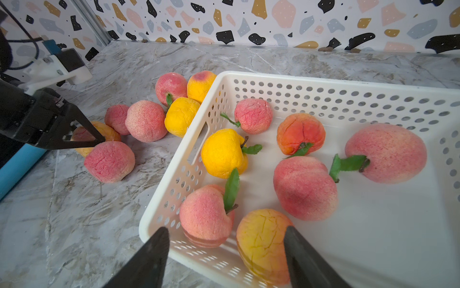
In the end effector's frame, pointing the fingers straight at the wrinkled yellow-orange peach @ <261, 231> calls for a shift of 3.5 cm right and 6.3 cm down.
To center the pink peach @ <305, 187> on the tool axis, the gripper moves 8.5 cm right and 3.1 cm down.
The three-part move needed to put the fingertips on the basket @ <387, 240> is 19.1 cm right, 9.5 cm down and 6.3 cm forward.
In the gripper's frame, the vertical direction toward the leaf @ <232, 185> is down.
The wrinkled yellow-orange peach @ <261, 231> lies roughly 8.7 cm from the fingertips.
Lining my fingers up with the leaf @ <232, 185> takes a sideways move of 0.6 cm right.
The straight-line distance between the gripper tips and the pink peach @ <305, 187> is 11.8 cm.
